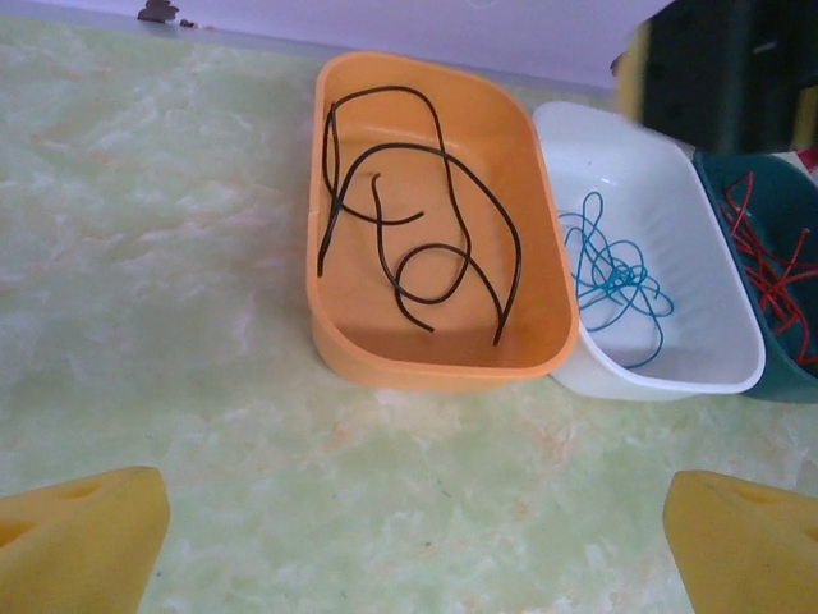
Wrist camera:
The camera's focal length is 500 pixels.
Q: Where along the depth axis is the orange tray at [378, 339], counting from the camera, in cm? Roughly is fine.
A: 33
Q: Quick one: is the orange tray leftward of the tool tip? Reply YES or NO.
A: YES
